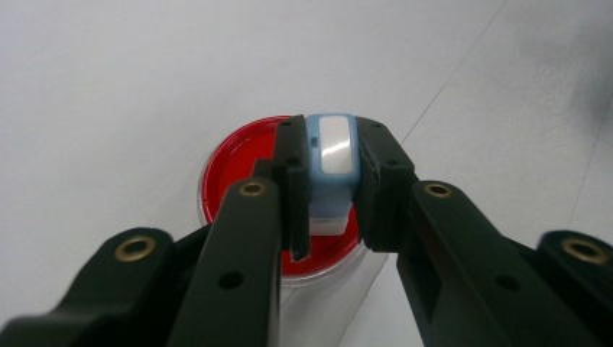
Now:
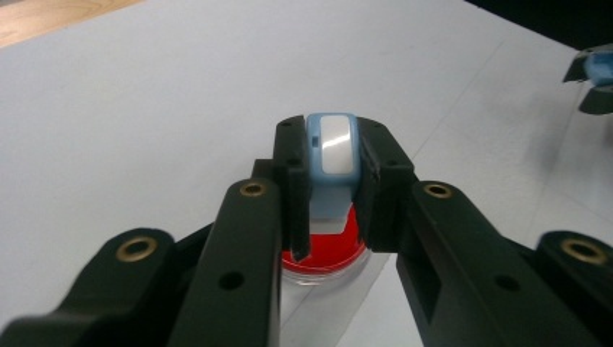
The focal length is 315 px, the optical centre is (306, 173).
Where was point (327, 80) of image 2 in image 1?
[314, 15]
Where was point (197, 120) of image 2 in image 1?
[143, 74]
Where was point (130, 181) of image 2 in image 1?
[52, 158]
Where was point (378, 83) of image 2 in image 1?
[379, 16]
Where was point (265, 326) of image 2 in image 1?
on the gripper
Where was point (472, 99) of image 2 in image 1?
[500, 32]
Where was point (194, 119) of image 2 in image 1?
[139, 73]
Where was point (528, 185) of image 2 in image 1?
[574, 140]
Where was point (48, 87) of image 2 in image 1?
out of view
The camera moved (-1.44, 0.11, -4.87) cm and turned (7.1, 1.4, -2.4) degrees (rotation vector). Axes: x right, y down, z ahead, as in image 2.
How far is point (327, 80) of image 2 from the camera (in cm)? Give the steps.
Same point in image 1: (314, 15)
Lens distortion: small
With the camera's turn undone = (314, 15) rotated by (-7.1, -1.4, 2.4) degrees = (312, 62)
Parallax in y = 62 − 80 = -18 px
Pixels from centre = 62 − 173 = -111 px
Depth = (focal length × move down − pixels from centre × move ahead) ÷ parallax = (315 × 0.11 − (-111) × (-4.87)) ÷ (-18) = (34.65 − 540.57) ÷ (-18) = -505.92 ÷ (-18) = 28.1 cm
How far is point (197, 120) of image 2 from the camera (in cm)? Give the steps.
Same point in image 1: (143, 74)
Lens distortion: small
With the camera's turn undone = (143, 74) rotated by (-7.1, -1.4, 2.4) degrees = (142, 108)
Parallax in x = 142 − 197 = -55 px
Pixels from centre = 142 − 306 = -164 px
Depth = (focal length × move right − pixels from centre × move ahead) ÷ parallax = (315 × (-1.44) − (-164) × (-4.87)) ÷ (-55) = (-453.6 − 798.68) ÷ (-55) = -1252.28 ÷ (-55) = 22.8 cm
